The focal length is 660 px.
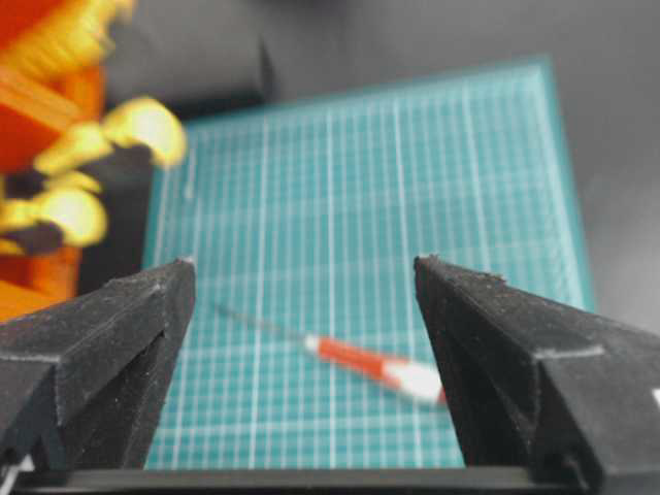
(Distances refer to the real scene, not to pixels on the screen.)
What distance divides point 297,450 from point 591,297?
0.641 ft

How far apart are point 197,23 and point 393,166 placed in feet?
0.767

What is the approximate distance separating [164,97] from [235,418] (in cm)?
27.0

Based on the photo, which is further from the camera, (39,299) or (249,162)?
(249,162)

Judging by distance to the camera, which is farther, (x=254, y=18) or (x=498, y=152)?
(x=254, y=18)

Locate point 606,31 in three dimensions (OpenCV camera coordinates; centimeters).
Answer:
(20.5, -15.0, 46.2)

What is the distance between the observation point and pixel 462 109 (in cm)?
46.8

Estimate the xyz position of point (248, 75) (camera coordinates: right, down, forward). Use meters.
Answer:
(-0.056, -0.134, 0.523)

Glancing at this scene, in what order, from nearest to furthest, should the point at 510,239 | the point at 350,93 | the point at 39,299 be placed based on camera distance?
the point at 39,299 < the point at 510,239 < the point at 350,93

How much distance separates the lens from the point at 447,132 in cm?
46.2

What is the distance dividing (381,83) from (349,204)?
10.7 cm

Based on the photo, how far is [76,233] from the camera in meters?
0.289

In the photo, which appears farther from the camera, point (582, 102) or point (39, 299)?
point (582, 102)

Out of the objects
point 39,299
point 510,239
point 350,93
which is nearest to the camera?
point 39,299

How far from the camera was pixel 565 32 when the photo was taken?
0.471 meters

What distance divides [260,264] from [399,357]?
11.7 centimetres

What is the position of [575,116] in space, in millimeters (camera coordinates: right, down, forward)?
(173, -86, 440)

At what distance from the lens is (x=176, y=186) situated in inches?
19.63

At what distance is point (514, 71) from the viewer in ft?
1.547

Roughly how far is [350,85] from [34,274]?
0.287 metres

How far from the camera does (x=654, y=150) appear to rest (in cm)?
41.5

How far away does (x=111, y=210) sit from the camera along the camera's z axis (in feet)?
1.652

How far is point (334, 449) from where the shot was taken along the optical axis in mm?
384
